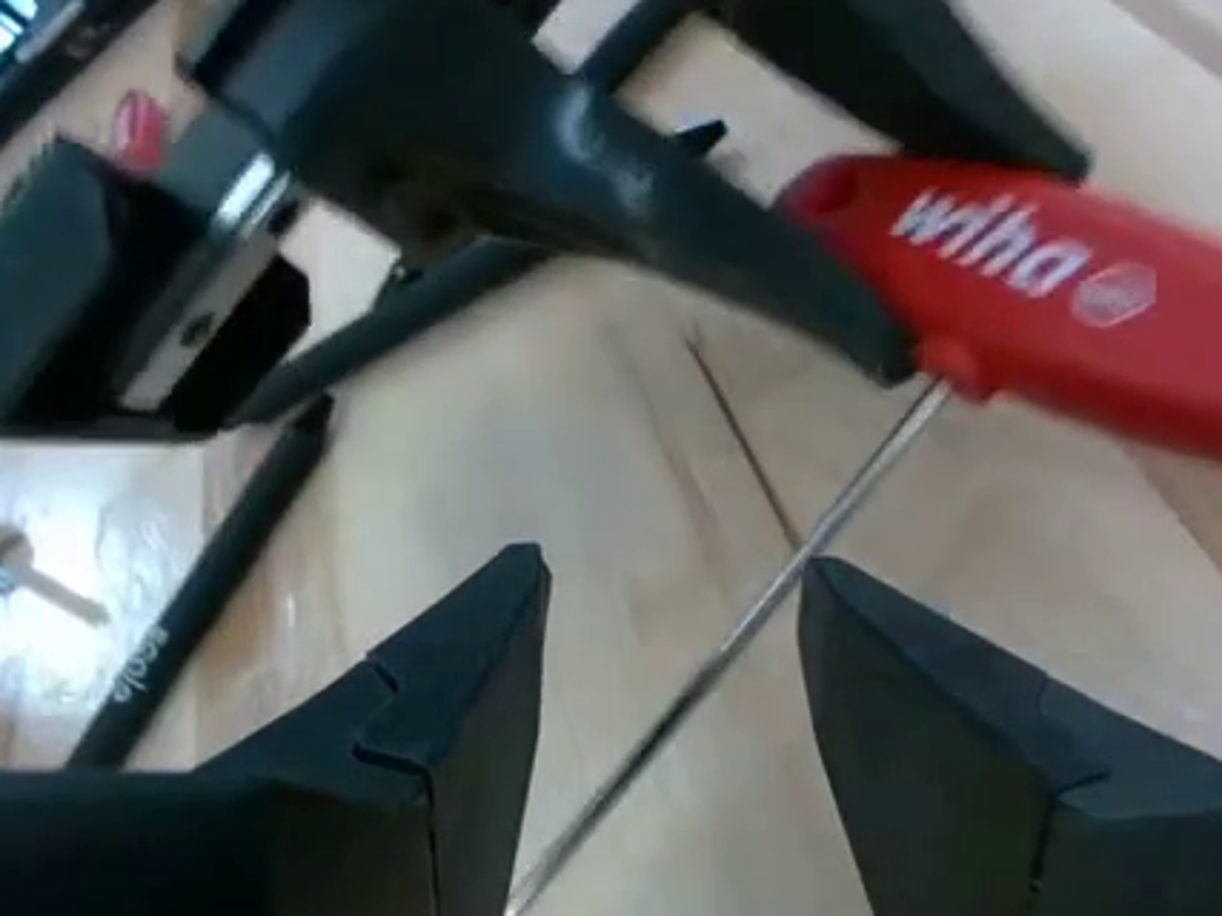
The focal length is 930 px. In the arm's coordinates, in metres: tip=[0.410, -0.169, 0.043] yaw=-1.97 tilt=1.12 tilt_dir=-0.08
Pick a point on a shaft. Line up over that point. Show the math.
Shaft: at (754, 628)
Going straight down, the gripper lands at: (794, 696)
Offset right in the image ≈ -0.005 m
Offset up in the image ≈ 0.012 m
Image right, in the arm's axes = (cos(yaw), sin(yaw)) = (cos(-1.97), sin(-1.97)) = (-0.389, -0.921)
Image up, in the arm's axes = (-sin(yaw), cos(yaw)) = (0.921, -0.389)
Move = offset right × image right + offset up × image up = -0.005 × (-0.389, -0.921) + 0.012 × (0.921, -0.389) = (0.013, 0.000) m
Goal = tip + move = (0.410, -0.169) + (0.013, 0.000) = (0.423, -0.169) m
Distance to move = √(0.013² + 0.000²) = 0.013 m
Already lined up (within 0.02 m)? 0.013 < 0.02, so yes
